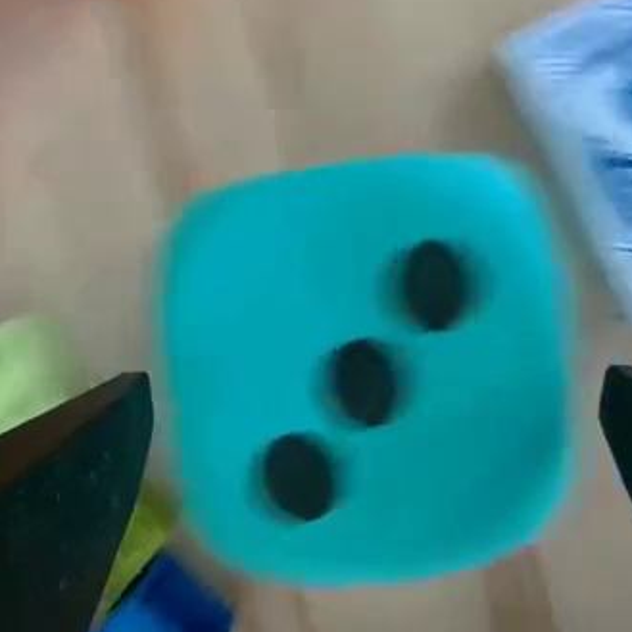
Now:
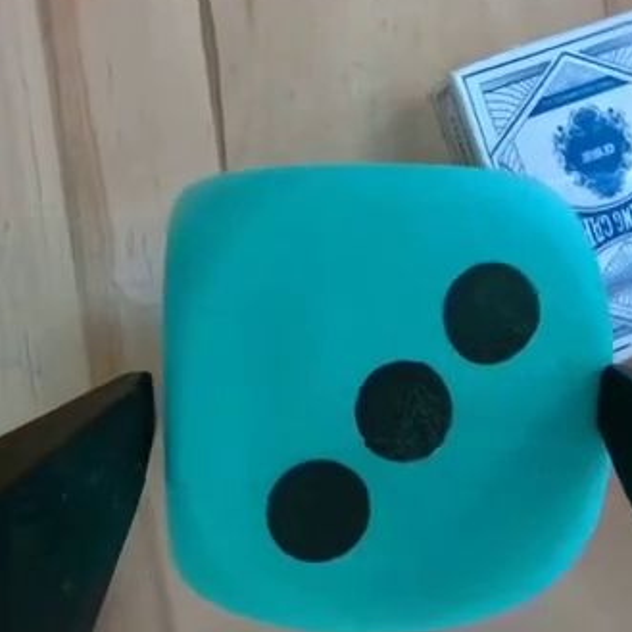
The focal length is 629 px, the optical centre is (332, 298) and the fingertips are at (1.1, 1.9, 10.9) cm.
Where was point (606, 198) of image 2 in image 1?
out of view
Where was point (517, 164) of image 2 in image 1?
[580, 119]
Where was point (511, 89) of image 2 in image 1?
[567, 47]
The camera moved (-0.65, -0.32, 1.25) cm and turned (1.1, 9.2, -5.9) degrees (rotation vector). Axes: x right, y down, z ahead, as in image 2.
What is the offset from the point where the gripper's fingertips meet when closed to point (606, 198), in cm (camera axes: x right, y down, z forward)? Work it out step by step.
Same point in image 1: out of view, so can't triangulate
Depth ≈ 17.6 cm
Right of the camera = (x - centre x) × depth / focal length = (606 - 332) × 17.6 / 629 = 7.7 cm
Down from the camera = (y - centre y) × depth / focal length = (198 - 298) × 17.6 / 629 = -2.8 cm
Offset = (right, down, depth) - fingertips = (7.7, -2.8, 17.6) - (1.1, 1.9, 10.9) = (6.6, -4.7, 6.7) cm
Would the fingertips close on that exact spot? no
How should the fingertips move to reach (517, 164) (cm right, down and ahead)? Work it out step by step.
Same point in image 1: (580, 119)
Lens distortion: small
Without the rotation = (580, 119) rotated by (-1.1, -9.2, 5.9) degrees = (484, 160)
Shift in x = 484 - 517 = -33 px
Pixels from centre = 484 - 332 = 152 px
Depth = (focal length × move right - pixels from centre × move ahead) / shift = (629 × (-0.65) - 152 × 1.25) / (-33) = (-408.85 - 190) / (-33) = -598.85 / (-33) = 18.1 cm
Right of the camera = (x - centre x) × depth / focal length = (517 - 332) × 18.1 / 629 = 5.3 cm
Down from the camera = (y - centre y) × depth / focal length = (164 - 298) × 18.1 / 629 = -3.9 cm
Offset = (right, down, depth) - fingertips = (5.3, -3.9, 18.1) - (1.1, 1.9, 10.9) = (4.2, -5.8, 7.2) cm
Would the fingertips close on that exact spot? no
